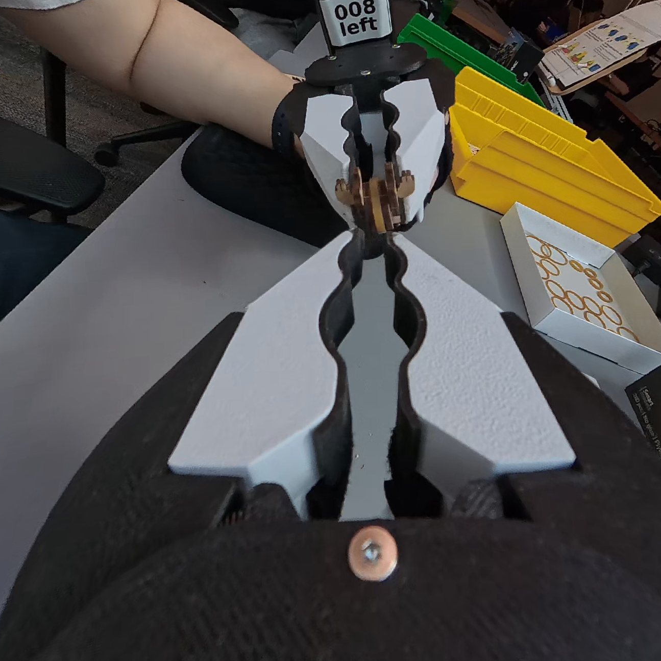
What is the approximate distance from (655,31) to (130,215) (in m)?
1.301

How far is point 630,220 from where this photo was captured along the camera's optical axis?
0.500 meters

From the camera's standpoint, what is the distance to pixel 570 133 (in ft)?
1.955

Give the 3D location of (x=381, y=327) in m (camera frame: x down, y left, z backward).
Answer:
(-0.005, -0.041, -0.309)

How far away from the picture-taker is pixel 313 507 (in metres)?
0.222

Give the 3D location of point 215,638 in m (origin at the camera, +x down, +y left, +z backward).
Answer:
(0.032, 0.011, -0.051)

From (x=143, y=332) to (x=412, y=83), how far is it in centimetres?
19.8

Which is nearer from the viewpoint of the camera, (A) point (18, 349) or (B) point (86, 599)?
(B) point (86, 599)

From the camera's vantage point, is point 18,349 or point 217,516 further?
point 18,349

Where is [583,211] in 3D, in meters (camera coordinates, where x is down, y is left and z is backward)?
(-0.160, -0.340, -0.493)

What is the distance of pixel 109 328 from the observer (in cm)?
23.7

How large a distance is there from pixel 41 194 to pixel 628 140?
3341 mm

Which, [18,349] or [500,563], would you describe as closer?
[500,563]

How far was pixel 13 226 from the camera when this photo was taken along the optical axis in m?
0.403

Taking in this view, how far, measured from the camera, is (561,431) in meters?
0.068

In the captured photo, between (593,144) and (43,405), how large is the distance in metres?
0.781

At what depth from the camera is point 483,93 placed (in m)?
0.556

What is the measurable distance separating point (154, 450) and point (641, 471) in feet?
0.250

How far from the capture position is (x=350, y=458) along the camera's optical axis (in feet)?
0.795

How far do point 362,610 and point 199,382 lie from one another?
0.048 m

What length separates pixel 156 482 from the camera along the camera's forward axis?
7.0 cm
